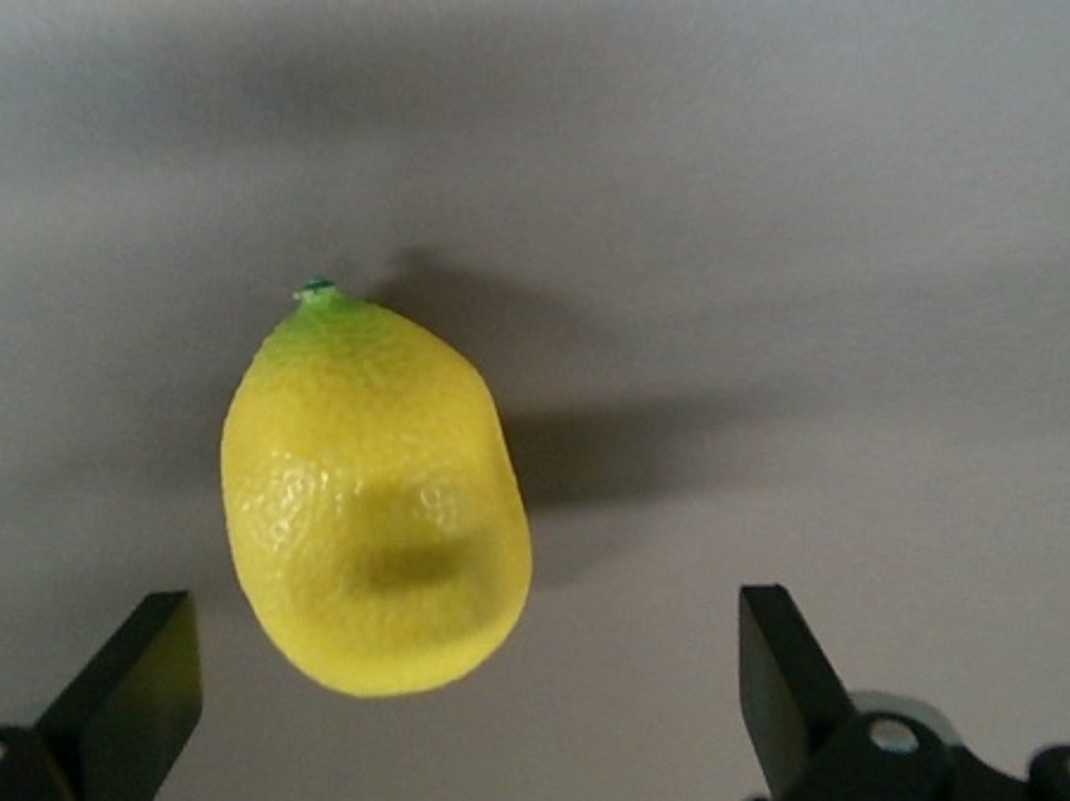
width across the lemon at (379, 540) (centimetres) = 5.9
